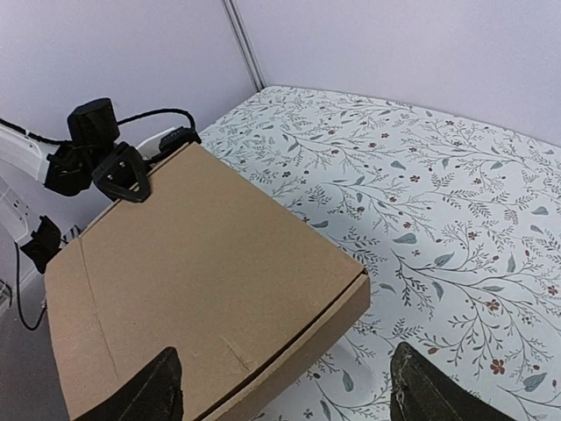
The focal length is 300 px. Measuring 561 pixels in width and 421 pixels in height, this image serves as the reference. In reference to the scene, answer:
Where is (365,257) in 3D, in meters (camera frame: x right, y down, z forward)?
(0.112, 0.065, 0.388)

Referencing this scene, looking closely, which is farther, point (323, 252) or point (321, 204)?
point (321, 204)

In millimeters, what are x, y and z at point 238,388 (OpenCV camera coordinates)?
(-26, 109, 159)

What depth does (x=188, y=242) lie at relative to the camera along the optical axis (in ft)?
0.800

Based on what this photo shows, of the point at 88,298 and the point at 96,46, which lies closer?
the point at 88,298

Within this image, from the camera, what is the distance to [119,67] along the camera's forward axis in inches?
25.27

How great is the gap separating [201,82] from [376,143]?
570 mm

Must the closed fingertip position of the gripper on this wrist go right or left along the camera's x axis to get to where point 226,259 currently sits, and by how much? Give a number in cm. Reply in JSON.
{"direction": "left", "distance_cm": 4.3}

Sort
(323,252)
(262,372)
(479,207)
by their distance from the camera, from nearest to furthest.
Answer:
(262,372), (323,252), (479,207)

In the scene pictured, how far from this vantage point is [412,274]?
347mm

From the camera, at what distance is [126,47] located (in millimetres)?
632

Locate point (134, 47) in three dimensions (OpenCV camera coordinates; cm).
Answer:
(-38.9, -42.5, 64.7)

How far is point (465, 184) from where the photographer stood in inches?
16.32

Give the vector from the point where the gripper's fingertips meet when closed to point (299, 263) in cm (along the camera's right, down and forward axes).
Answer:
(1.1, -1.5, 10.9)

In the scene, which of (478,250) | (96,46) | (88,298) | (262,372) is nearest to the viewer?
(262,372)

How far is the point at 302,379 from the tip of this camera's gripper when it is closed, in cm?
24.8

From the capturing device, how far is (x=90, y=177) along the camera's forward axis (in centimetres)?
38.2

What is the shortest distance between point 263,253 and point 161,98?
723mm

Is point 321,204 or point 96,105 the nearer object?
point 96,105

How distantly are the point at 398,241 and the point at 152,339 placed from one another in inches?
12.80

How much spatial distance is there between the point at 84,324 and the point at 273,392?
0.171m

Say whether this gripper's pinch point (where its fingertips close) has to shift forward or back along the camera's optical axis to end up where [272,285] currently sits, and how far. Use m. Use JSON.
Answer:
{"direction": "forward", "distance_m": 0.105}

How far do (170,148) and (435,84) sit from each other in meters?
0.532

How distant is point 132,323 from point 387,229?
342 millimetres

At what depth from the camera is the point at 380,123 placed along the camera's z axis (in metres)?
0.595

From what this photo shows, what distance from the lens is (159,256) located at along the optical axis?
24.2cm

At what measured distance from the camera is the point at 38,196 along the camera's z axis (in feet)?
1.974
